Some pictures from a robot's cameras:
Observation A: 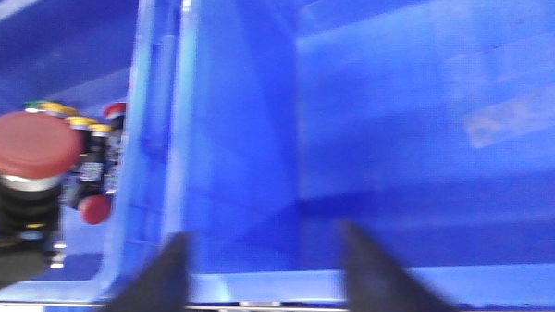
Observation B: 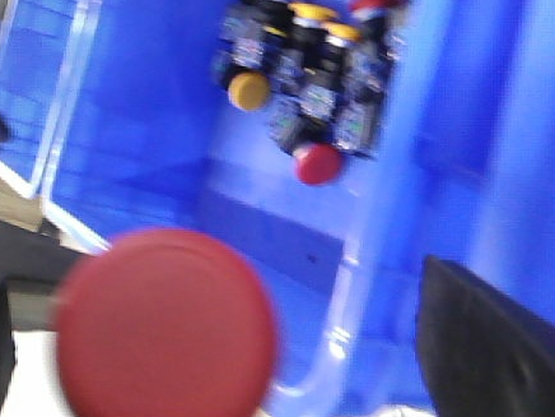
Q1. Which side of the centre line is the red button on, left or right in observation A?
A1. Left

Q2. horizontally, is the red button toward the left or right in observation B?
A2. Left

